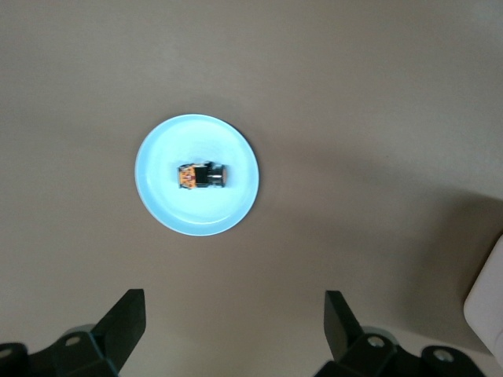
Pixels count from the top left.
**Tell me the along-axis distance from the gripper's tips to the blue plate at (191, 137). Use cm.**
~29.8 cm

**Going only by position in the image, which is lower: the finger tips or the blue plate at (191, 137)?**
the finger tips

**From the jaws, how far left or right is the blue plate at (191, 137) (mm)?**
83 mm to the left

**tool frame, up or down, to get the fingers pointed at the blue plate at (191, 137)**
up

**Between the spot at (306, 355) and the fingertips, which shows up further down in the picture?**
the spot at (306, 355)

